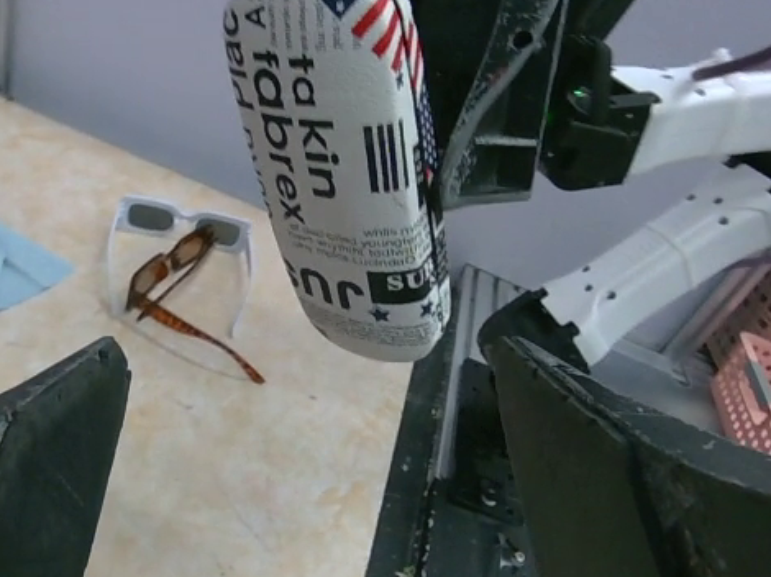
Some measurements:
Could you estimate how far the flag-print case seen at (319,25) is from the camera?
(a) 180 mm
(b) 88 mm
(a)
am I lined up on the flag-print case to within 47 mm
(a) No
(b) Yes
(b)
